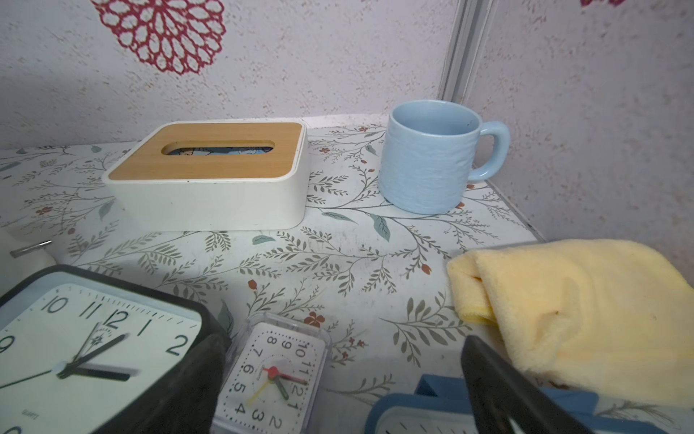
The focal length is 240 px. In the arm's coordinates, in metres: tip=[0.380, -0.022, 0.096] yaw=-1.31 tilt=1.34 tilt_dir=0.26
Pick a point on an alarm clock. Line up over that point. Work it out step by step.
Alarm clock: pixel (107, 345)
Where the gripper would land: (347, 414)
Gap right in the image ≈ -0.146 m
Gap up in the image ≈ 0.023 m
Image right, in the arm's axes = (cos(yaw), sin(yaw)) = (cos(-1.31), sin(-1.31)) = (0.258, -0.966)
Image up, in the arm's axes = (-sin(yaw), cos(yaw)) = (0.966, 0.258)
Move = gap right × image right + gap up × image up = -0.146 × (0.258, -0.966) + 0.023 × (0.966, 0.258) = (-0.015, 0.147) m
New position = tip + move = (0.380, -0.022) + (-0.015, 0.147) = (0.365, 0.125) m
Distance to move = √((-0.015)² + 0.147²) = 0.148 m
Already lined up (within 0.02 m)? 0.148 ≥ 0.02, so no
